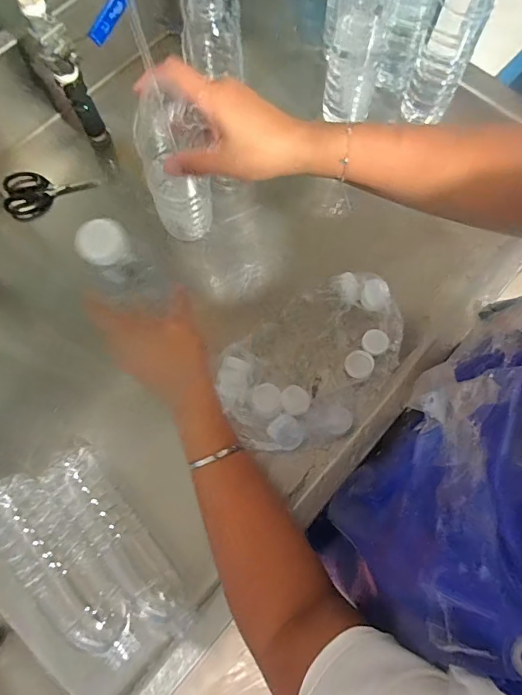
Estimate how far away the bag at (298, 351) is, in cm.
49.3
